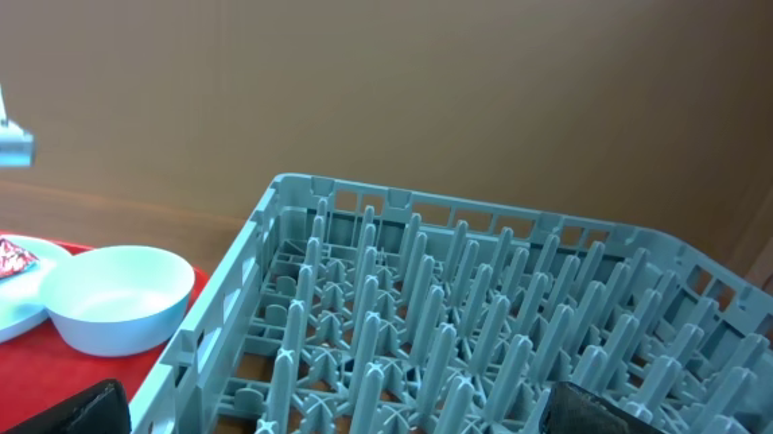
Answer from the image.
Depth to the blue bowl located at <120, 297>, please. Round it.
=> 41 centimetres
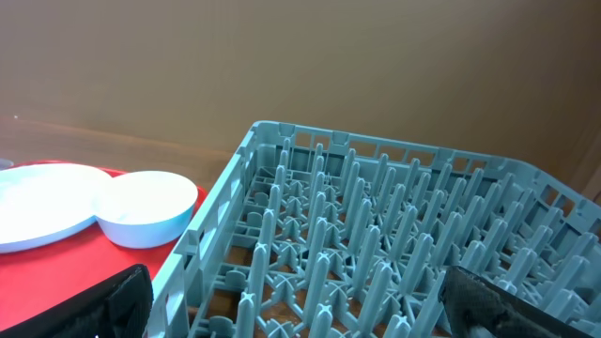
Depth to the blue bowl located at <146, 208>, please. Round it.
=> 37 centimetres
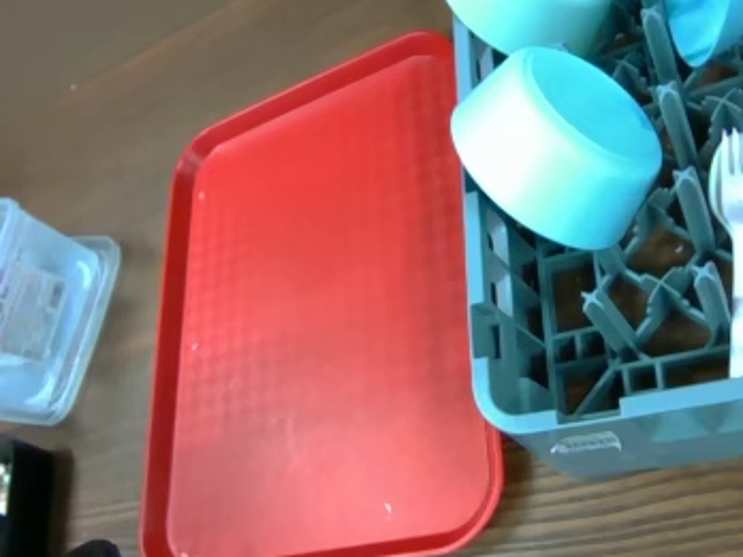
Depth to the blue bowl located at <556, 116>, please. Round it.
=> 33 centimetres
